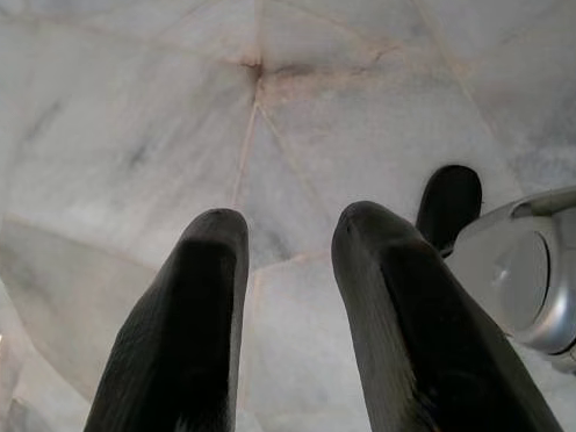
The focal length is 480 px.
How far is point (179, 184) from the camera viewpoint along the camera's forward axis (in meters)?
0.678

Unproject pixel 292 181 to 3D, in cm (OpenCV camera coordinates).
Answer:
(0.5, -4.8, 64.9)

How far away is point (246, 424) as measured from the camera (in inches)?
27.72

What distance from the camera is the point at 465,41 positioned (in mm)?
593

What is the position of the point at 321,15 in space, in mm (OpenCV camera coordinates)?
(44, -267, 616)

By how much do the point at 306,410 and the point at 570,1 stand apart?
634mm

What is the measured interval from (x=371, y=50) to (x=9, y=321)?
28.41 inches

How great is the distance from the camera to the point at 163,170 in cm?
68.0

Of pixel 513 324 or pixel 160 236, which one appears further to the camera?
pixel 160 236

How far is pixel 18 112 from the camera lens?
0.733 m

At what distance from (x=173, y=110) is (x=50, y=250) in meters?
0.312

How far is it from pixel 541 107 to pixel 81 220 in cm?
66.6

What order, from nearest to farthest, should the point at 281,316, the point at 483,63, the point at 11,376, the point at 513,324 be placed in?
the point at 513,324 < the point at 483,63 < the point at 281,316 < the point at 11,376

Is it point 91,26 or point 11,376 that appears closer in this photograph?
point 91,26

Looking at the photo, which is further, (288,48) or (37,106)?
(37,106)

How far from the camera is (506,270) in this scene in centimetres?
29.3

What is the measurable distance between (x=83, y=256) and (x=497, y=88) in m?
0.643

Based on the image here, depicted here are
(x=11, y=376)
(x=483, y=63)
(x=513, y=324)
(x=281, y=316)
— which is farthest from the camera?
(x=11, y=376)

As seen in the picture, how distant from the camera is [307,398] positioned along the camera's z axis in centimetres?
68.3

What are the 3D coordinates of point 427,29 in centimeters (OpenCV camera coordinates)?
(17.8, -23.8, 59.7)

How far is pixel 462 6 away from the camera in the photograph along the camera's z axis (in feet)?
1.929

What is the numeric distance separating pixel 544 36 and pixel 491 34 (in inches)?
2.37

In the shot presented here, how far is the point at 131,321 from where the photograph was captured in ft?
0.221
